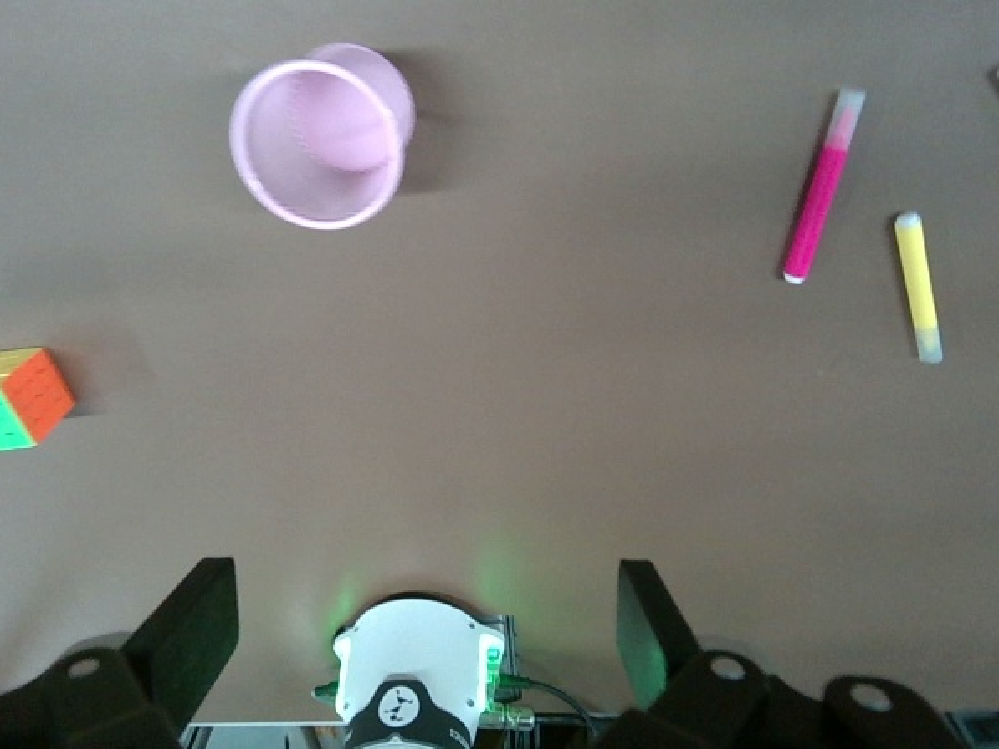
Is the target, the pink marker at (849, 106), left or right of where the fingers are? right
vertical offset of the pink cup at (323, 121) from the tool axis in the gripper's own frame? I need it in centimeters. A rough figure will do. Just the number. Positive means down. -19
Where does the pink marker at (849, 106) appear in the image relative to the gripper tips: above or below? above
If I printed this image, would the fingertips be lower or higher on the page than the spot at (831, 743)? higher
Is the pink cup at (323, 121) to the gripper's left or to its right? left
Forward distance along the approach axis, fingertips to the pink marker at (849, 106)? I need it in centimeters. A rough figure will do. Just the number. 27
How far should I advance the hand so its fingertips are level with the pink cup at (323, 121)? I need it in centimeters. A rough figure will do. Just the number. 28
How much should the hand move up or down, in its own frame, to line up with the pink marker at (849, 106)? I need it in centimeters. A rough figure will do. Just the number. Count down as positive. -20
